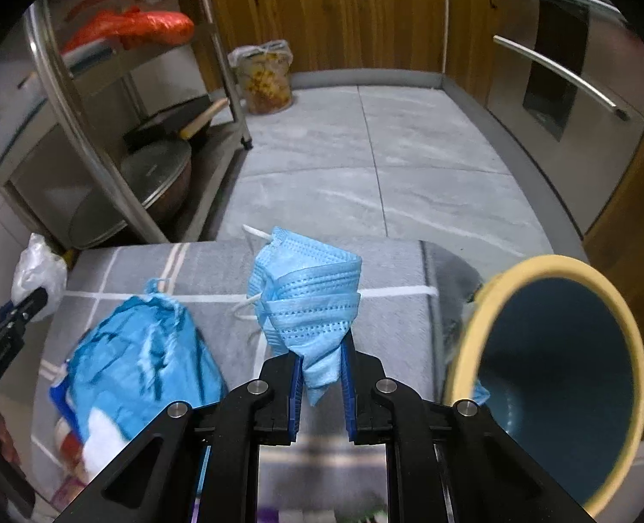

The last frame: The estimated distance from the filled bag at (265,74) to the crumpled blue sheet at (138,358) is 1055 mm.
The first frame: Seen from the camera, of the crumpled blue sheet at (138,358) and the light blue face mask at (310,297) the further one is the crumpled blue sheet.
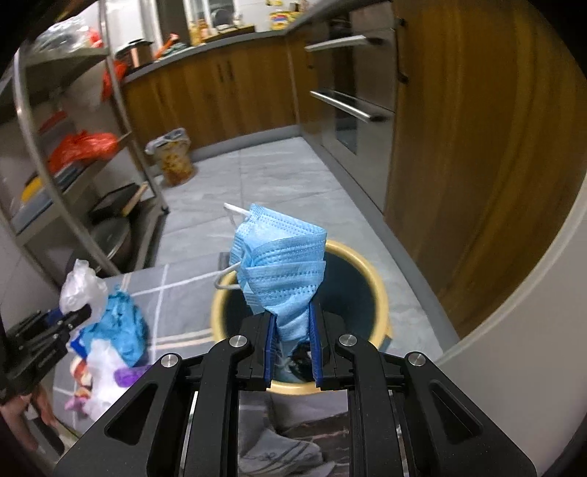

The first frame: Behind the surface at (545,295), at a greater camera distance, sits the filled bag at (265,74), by 640 mm.
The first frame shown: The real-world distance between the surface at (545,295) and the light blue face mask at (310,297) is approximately 244 mm.
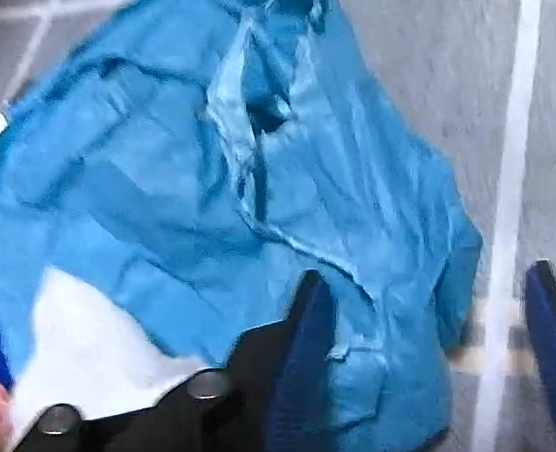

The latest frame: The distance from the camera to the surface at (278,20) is 150 mm.
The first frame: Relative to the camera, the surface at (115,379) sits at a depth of 143 mm.
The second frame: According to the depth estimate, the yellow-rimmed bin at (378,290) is 308 mm from the camera.
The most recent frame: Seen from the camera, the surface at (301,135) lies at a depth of 138 mm.
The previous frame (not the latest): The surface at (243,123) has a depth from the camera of 1326 mm.
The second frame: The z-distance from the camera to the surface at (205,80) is 1046 mm.
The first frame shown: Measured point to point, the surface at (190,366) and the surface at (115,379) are 71 mm apart.
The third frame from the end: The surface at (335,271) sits 112 mm from the camera.
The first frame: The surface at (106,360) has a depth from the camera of 146 mm.
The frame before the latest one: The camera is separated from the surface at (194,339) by 317 mm.
